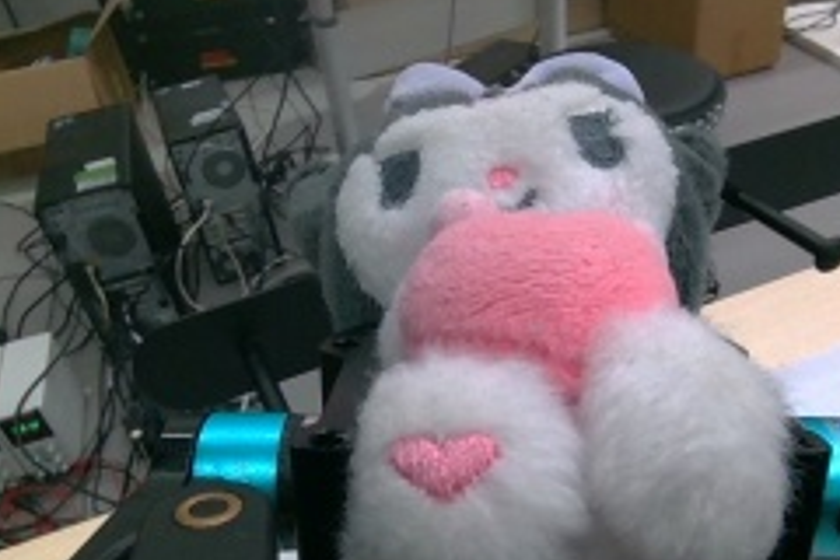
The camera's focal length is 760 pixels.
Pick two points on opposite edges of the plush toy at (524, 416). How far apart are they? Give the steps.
Physical span ≈ 3.8 cm
Endpoints: (358, 430), (780, 395)
Span in pixels = √((780 - 358)² + (430 - 395)²) = 423 px
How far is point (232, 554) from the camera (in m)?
0.066
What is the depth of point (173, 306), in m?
1.474
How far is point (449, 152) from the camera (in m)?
0.089
